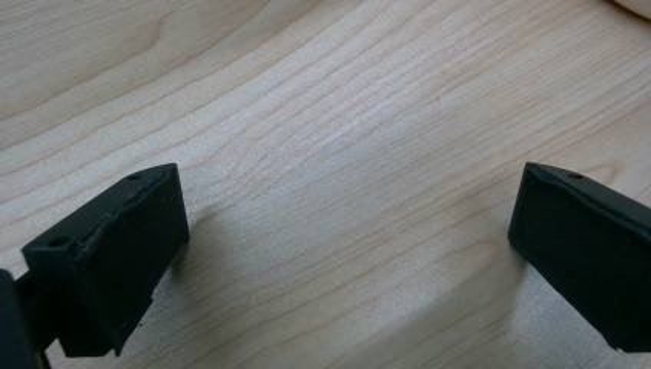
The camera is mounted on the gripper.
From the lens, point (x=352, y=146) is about 11 cm away.
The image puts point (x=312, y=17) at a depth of 13 cm.
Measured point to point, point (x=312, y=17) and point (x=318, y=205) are 8 cm apart.
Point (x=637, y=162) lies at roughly 11 cm from the camera.
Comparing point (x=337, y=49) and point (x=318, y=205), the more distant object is point (x=337, y=49).
